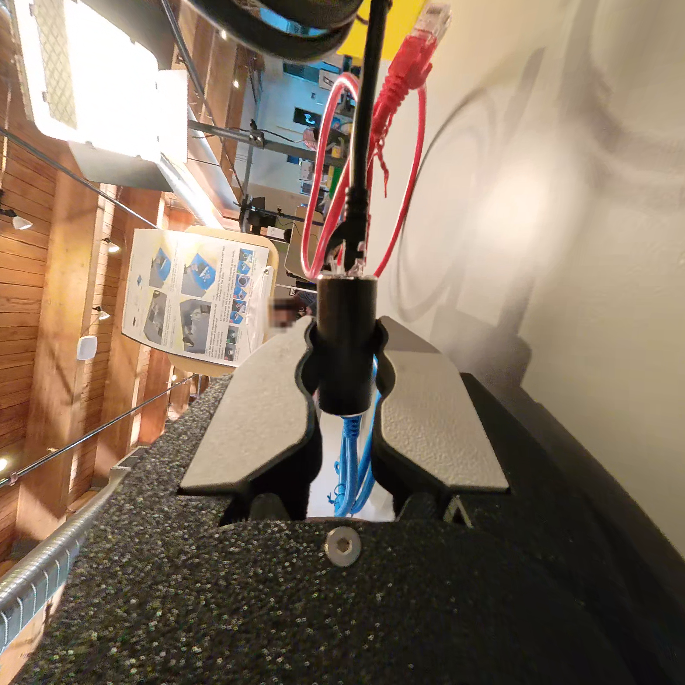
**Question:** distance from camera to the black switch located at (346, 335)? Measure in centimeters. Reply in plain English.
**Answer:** About 10.9 centimetres from the camera.

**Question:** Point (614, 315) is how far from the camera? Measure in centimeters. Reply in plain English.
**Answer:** It's 7.7 centimetres away.

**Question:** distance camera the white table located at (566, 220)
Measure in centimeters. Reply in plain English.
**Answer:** 9.7 centimetres from the camera.

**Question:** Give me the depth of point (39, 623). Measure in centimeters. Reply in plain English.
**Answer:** Close to 339.2 centimetres.

